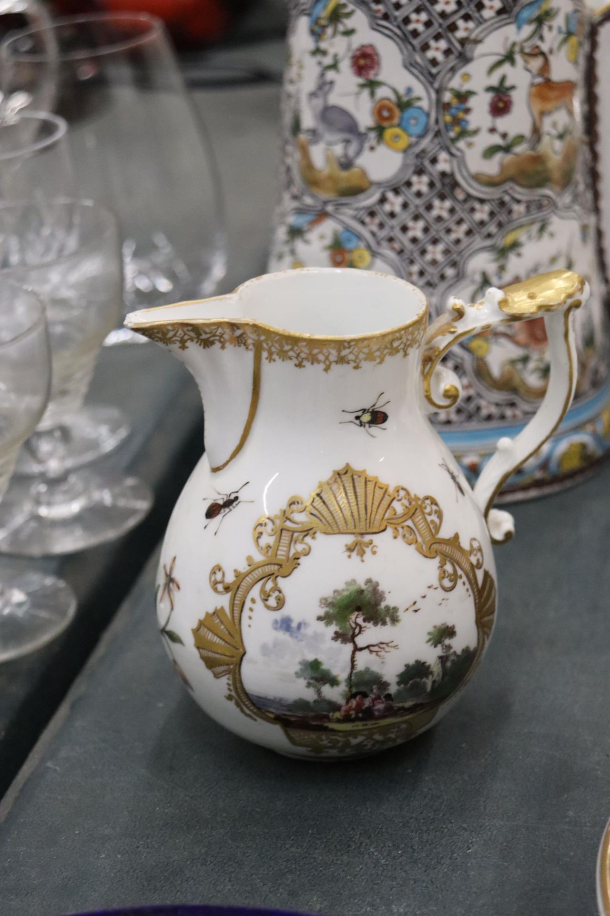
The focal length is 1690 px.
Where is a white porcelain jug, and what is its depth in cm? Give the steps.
Pixel: (339, 503)
Edges: (294, 752), (379, 275)
Size in the image = √((379 − 294)² + (752 − 275)²) = 485 px
Real size ≈ 15.0 cm
Distance = focal length × real size / size in the image = 1690 × 15.0 / 485 = 52.3 cm
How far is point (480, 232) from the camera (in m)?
0.676
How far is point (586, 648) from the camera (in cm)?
62.6
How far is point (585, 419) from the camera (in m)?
0.726
